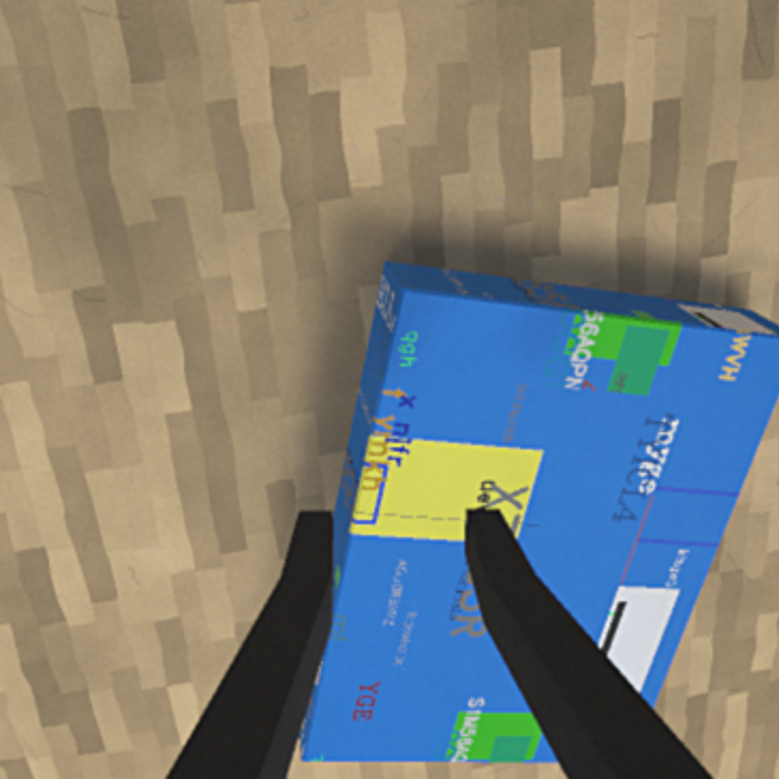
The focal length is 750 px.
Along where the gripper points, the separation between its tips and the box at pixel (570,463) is 0.047 m.
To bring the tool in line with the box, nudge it right.
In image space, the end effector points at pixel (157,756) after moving down.
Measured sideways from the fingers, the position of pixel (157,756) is 0.076 m to the left.
